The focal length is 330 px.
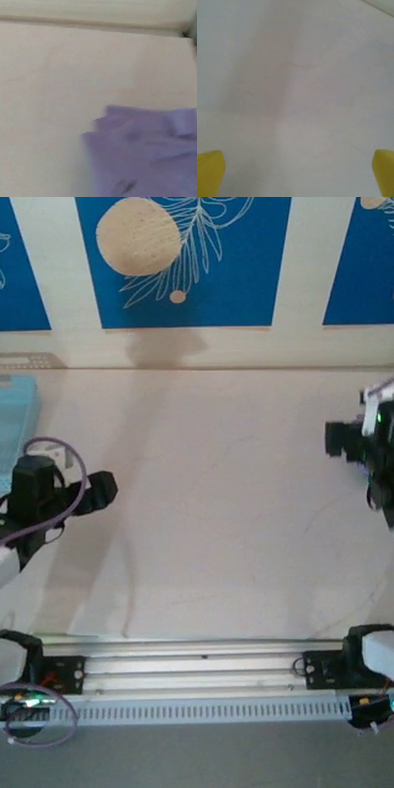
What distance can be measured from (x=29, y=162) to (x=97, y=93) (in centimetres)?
14.2

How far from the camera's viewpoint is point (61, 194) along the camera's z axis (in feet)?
1.201

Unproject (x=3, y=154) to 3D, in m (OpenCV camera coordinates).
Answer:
(-0.113, 0.067, 0.379)

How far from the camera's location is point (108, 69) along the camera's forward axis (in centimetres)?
49.5

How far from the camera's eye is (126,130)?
344mm

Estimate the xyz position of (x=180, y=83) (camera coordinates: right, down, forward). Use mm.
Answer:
(123, -22, 507)

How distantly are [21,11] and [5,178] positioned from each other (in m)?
0.287

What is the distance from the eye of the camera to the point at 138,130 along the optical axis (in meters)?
0.351

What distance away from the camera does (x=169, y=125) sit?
0.358 m

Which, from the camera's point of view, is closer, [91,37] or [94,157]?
[94,157]

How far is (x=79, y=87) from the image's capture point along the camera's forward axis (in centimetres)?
46.3

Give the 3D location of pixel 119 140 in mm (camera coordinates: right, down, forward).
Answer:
(20, 42, 333)

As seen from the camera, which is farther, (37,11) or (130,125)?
(37,11)

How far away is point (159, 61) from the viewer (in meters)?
0.526

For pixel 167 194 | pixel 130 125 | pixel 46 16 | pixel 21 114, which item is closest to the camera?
pixel 167 194

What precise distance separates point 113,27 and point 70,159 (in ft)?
0.892

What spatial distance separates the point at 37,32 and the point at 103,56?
0.111 m

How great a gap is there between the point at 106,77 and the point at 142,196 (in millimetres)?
230

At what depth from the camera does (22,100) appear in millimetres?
431

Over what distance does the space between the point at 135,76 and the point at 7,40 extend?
0.199m

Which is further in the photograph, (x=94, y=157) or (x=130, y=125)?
(x=130, y=125)

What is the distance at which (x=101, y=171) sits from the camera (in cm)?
30.1

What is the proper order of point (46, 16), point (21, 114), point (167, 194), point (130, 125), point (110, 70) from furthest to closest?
1. point (46, 16)
2. point (110, 70)
3. point (21, 114)
4. point (130, 125)
5. point (167, 194)
